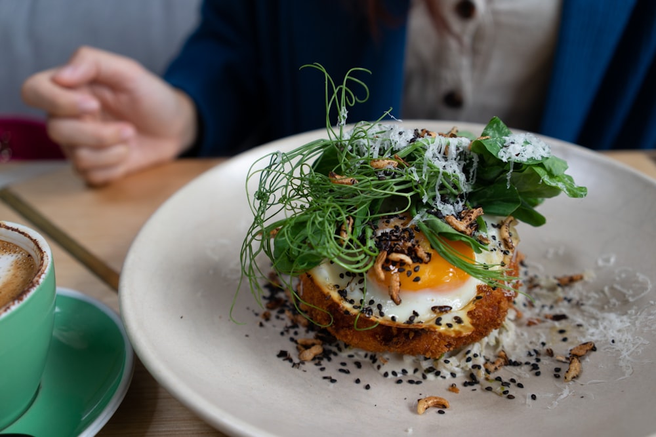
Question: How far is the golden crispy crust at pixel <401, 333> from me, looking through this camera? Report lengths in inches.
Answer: 13.3 inches

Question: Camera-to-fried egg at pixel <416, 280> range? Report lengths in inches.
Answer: 13.0 inches

